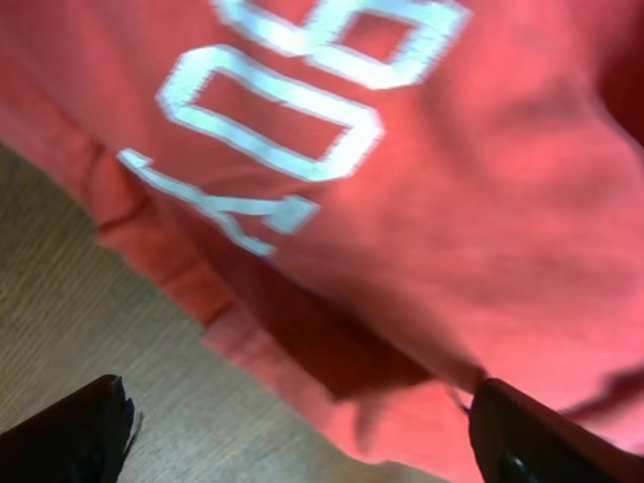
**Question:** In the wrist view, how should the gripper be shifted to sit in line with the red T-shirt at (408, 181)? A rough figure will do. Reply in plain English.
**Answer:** Needs 2 cm to the right and 4 cm up to point at the red T-shirt at (408, 181).

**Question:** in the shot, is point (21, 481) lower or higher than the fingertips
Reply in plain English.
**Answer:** Point (21, 481) is lower in the shot.

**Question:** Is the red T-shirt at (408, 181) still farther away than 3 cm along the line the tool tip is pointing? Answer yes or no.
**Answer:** no

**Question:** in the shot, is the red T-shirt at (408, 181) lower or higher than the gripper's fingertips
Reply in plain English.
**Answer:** In the shot, the red T-shirt at (408, 181) appears higher than the gripper's fingertips.

